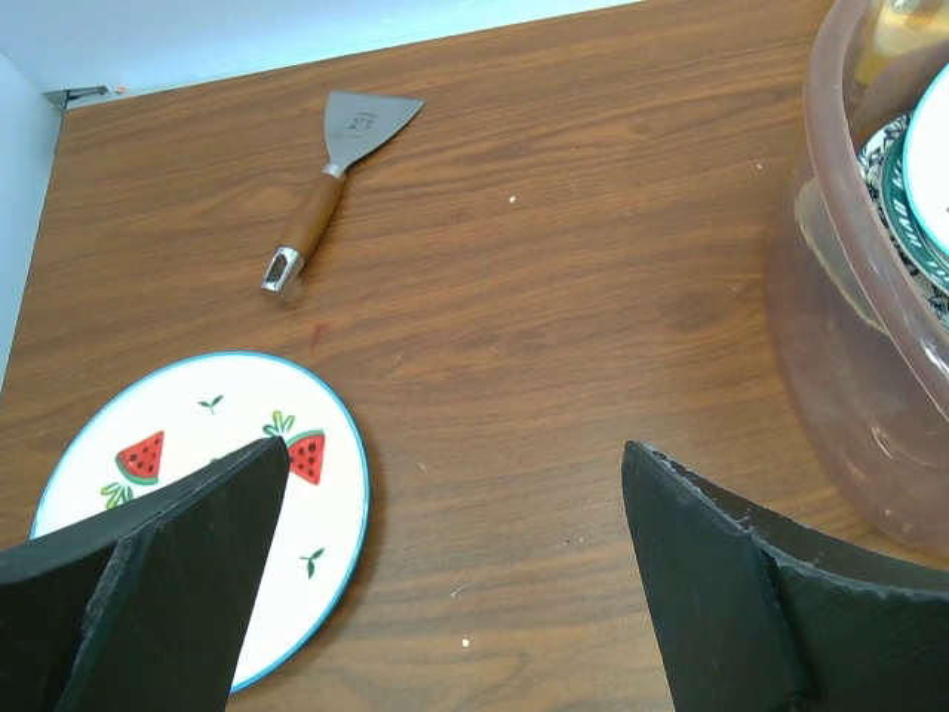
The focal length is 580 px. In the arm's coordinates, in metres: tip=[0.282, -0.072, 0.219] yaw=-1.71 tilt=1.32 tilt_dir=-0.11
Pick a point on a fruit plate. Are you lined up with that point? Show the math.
Fruit plate: at (202, 407)
Where the gripper would land if lowered straight down: (504, 569)
Gap right in the picture ≈ -0.196 m
Gap up in the picture ≈ 0.101 m
Picture right, in the arm's axes = (cos(yaw), sin(yaw)) = (cos(-1.71), sin(-1.71)) = (-0.139, -0.990)
Picture up, in the arm's axes = (-sin(yaw), cos(yaw)) = (0.990, -0.139)
Move = gap right × picture right + gap up × picture up = -0.196 × (-0.139, -0.990) + 0.101 × (0.990, -0.139) = (0.127, 0.180) m
Goal = tip + move = (0.282, -0.072) + (0.127, 0.180) = (0.409, 0.108) m
Length of the move = √(0.127² + 0.180²) = 0.220 m
Lined up (within 0.02 m)? 0.220 ≥ 0.02, so no
